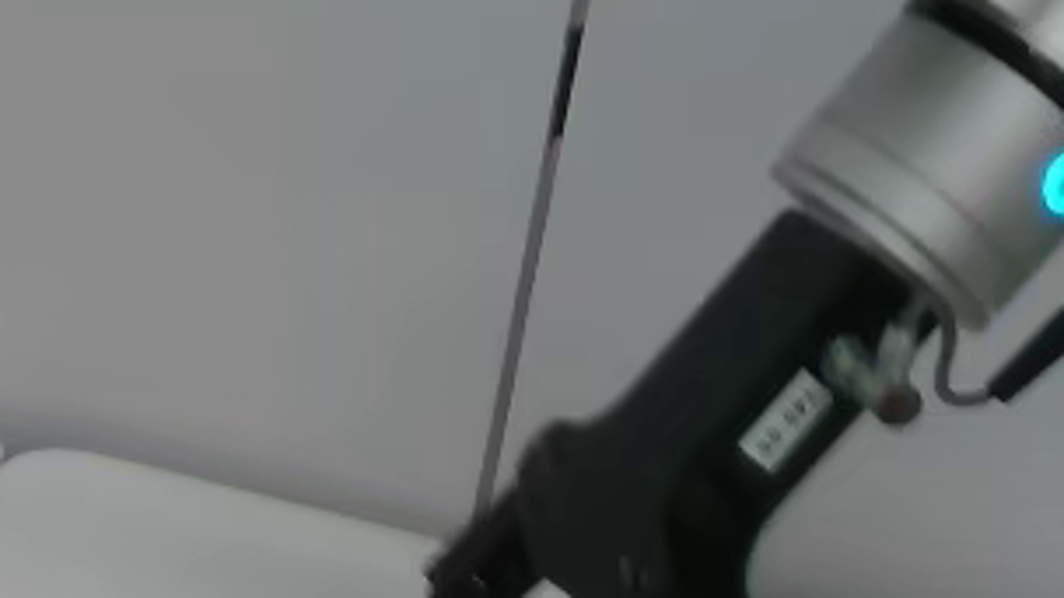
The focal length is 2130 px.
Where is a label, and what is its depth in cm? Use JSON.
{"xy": [803, 400], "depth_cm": 48.2}
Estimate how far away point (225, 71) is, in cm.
82.8
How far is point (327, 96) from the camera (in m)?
0.821
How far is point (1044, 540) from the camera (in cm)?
79.7
